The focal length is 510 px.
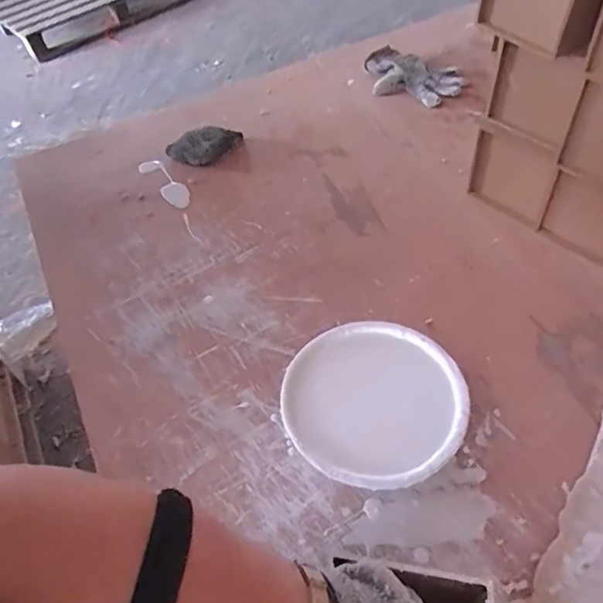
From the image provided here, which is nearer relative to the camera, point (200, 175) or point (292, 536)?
point (292, 536)

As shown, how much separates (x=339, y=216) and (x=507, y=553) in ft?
1.513

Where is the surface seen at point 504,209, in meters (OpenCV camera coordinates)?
(0.282, -0.128, 0.712)

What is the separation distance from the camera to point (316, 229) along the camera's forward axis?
2.344ft

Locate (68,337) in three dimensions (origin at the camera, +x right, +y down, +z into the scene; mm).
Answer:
(-289, 45, 636)

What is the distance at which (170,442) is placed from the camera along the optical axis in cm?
53.4

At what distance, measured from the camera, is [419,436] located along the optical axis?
46.6 cm

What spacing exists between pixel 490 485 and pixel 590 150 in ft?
1.258

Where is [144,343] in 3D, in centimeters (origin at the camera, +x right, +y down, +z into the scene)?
(-18.8, 5.1, 61.6)

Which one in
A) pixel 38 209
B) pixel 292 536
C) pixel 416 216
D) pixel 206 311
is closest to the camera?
pixel 292 536

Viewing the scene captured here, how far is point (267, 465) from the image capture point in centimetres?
51.0

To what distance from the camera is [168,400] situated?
566 mm

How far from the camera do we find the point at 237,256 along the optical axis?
69.2cm

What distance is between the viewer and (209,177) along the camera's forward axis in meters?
0.808

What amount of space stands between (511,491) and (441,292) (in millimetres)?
246

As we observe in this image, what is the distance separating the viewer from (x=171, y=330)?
62.5 cm

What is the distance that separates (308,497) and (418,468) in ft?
0.369

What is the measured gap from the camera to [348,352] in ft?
1.734

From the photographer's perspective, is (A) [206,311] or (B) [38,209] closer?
(A) [206,311]

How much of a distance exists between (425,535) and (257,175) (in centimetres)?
56.0

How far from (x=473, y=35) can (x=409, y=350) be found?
2.858 feet

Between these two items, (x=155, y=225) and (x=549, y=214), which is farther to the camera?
(x=155, y=225)

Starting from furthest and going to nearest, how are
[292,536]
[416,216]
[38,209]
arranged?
[38,209], [416,216], [292,536]
